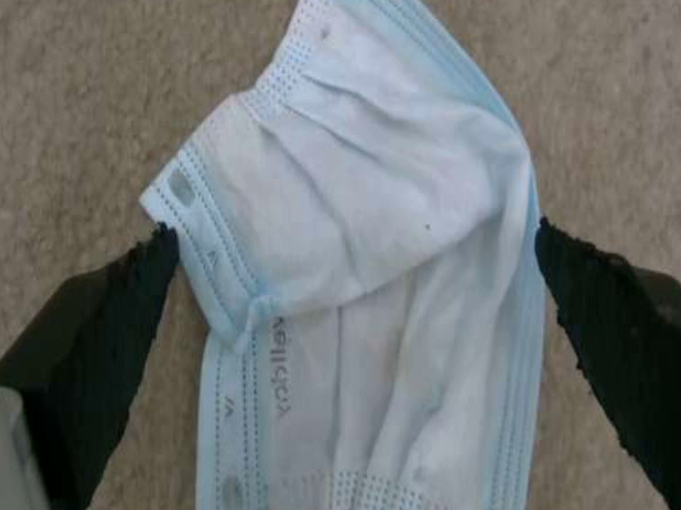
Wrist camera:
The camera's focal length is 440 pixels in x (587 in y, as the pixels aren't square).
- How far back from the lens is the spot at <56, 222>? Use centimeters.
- About 11.1cm from the camera.
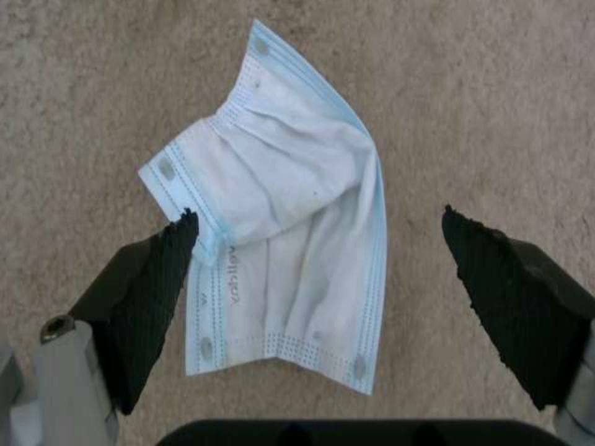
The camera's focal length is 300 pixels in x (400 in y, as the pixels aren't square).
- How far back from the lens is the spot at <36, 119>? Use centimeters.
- About 13.4cm from the camera.
